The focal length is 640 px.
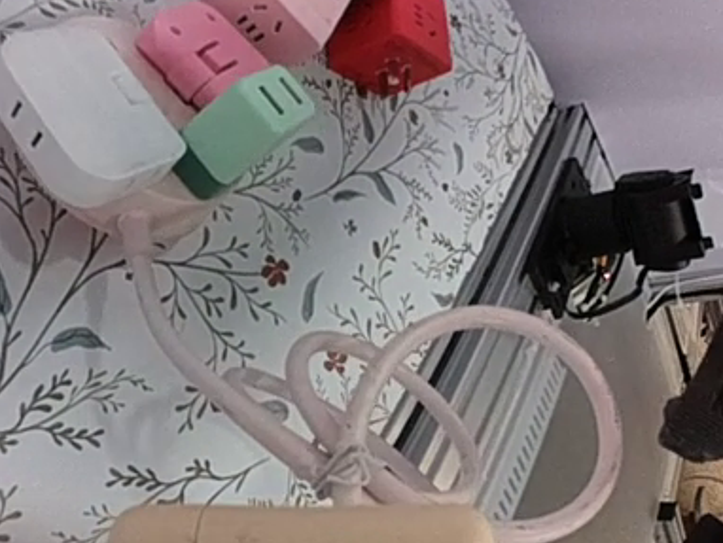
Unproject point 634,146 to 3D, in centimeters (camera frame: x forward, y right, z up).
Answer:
(78.7, 35.9, 16.3)

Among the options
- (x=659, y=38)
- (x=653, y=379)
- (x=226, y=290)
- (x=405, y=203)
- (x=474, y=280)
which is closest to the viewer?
(x=226, y=290)

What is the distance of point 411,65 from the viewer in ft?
1.290

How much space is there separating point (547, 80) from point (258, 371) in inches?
23.60

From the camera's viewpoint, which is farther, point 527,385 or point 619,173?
point 619,173

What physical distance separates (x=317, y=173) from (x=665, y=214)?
0.324 meters

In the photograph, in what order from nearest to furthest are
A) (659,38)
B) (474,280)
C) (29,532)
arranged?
(29,532) → (474,280) → (659,38)

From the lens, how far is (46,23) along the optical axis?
0.834ft

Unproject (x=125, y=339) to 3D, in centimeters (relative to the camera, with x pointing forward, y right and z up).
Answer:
(26.4, -10.1, -2.9)

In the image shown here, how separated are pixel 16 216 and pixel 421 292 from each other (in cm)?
27.0

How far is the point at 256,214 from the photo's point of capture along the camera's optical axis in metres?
0.333

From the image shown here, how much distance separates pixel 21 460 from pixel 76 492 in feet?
0.091

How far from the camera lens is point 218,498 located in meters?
0.288

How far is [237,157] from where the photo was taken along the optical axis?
22.7 cm

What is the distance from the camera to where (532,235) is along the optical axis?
1.869 feet

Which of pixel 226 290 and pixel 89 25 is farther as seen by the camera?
pixel 226 290

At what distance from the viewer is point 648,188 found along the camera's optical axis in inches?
21.00

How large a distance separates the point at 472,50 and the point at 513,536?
480 mm

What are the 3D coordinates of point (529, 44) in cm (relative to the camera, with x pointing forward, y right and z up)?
(72.8, 20.4, 27.1)

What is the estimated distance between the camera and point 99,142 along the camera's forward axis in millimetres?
191

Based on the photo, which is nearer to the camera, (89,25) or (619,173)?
(89,25)

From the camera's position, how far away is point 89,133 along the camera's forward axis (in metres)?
0.190

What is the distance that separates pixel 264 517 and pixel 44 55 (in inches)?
6.92
